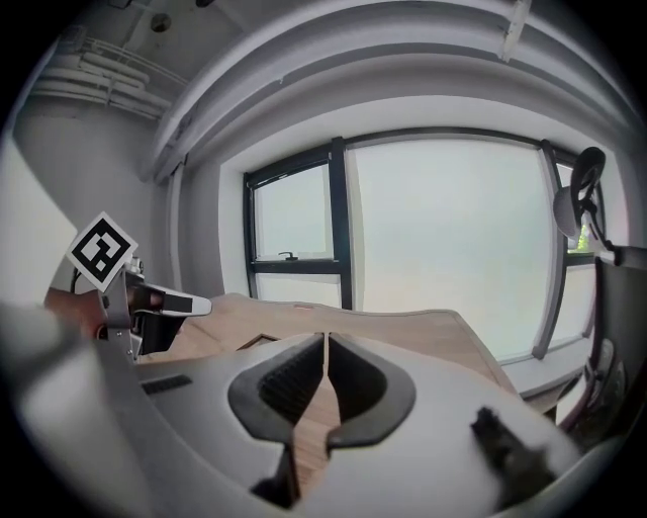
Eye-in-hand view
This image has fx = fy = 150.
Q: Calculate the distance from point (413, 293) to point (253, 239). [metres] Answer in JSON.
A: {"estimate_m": 1.377}
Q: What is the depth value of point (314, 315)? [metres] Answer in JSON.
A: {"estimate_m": 0.643}
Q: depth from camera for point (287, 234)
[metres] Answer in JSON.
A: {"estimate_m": 1.237}
